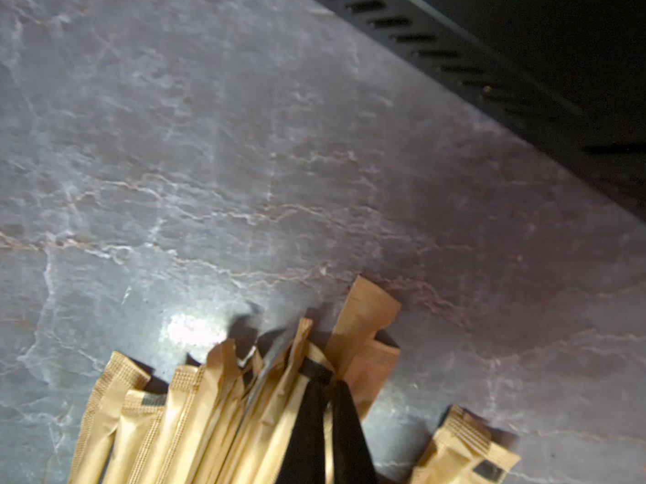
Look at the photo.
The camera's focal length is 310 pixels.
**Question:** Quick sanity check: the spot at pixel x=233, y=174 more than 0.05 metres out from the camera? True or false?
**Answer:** True.

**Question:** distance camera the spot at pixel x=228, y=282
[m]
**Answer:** 0.099 metres.

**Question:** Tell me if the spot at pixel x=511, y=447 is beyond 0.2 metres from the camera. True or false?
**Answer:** False.

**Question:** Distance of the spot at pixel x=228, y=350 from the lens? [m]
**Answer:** 0.099 metres.

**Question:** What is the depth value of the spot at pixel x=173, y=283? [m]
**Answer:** 0.100 metres.

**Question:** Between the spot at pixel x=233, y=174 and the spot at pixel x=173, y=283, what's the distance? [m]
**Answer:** 0.038 metres.

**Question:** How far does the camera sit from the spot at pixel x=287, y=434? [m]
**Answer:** 0.101 metres.

